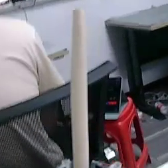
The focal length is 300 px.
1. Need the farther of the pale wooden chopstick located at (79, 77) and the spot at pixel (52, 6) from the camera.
the spot at pixel (52, 6)
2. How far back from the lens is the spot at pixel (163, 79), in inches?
81.1 in
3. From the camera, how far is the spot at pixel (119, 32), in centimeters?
196.6 cm
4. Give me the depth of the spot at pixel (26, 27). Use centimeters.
72.6 cm
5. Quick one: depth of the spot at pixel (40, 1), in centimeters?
170.2 cm
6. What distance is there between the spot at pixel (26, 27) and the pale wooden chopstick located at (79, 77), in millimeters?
643 mm
